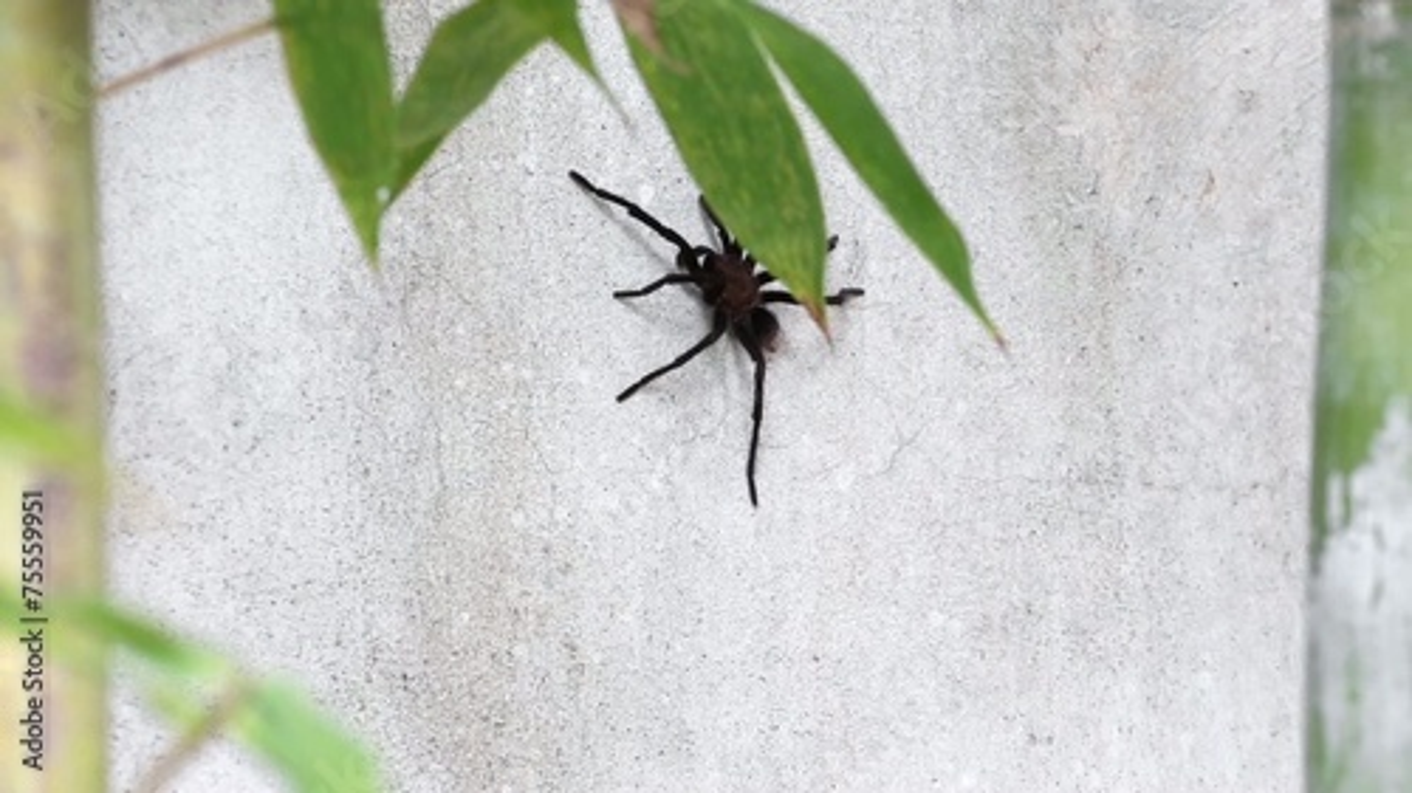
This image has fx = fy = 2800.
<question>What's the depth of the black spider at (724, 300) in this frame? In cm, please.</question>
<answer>Approximately 93.1 cm</answer>
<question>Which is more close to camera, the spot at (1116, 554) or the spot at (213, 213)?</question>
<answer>The spot at (213, 213)</answer>
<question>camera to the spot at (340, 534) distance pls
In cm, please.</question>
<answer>Approximately 88.5 cm</answer>
